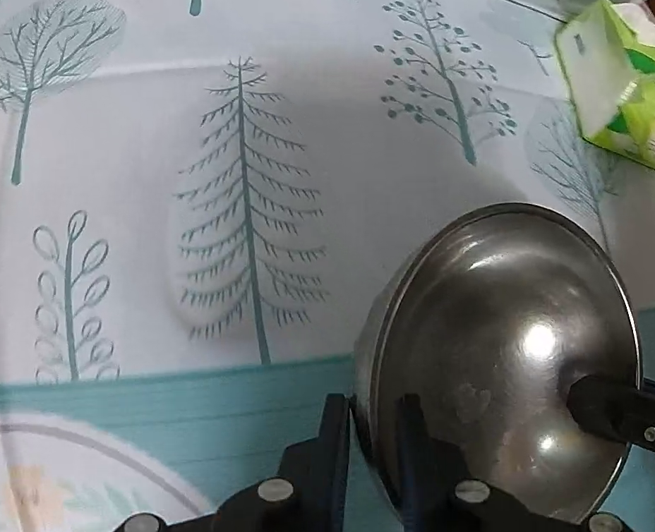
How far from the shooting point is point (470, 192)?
207 mm

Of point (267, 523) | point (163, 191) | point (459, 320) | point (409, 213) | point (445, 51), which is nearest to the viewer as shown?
point (267, 523)

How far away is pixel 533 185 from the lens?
0.220 m

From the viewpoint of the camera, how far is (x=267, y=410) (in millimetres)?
163

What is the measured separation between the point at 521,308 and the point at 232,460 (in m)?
0.122

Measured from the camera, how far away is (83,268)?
15.8 cm

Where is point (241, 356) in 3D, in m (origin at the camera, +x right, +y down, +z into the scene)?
(-0.034, 0.035, 0.166)

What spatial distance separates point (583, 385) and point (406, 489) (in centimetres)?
8.8

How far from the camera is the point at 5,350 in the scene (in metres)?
0.142

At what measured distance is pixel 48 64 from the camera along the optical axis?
17.2 cm

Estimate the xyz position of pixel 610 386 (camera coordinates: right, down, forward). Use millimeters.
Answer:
(95, 39, 119)

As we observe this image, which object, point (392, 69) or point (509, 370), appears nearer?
point (509, 370)

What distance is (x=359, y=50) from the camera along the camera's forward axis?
21.3cm

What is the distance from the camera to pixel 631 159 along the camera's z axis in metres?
0.245

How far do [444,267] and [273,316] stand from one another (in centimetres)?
7.6

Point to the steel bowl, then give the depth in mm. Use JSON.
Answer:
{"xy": [499, 358], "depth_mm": 136}

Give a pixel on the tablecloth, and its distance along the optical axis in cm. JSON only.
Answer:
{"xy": [241, 118], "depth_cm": 18.8}

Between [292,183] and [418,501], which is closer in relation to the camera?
[418,501]

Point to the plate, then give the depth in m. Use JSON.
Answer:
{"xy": [37, 499], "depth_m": 0.131}

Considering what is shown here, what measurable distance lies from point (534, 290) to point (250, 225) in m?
0.114
